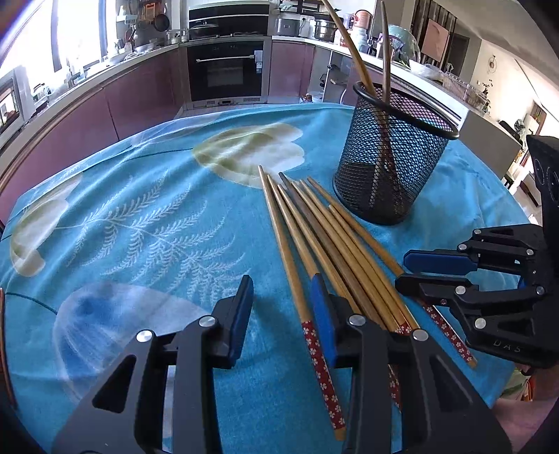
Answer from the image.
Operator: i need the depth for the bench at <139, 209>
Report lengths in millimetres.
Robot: 161 millimetres
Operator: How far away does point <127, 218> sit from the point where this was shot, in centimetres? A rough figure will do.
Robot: 15 centimetres
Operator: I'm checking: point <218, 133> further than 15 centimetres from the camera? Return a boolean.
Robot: true
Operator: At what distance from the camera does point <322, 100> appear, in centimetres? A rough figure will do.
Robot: 151 centimetres
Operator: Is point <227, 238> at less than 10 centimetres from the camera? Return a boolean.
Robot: false
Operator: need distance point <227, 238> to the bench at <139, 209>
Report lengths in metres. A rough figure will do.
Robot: 0.09 metres
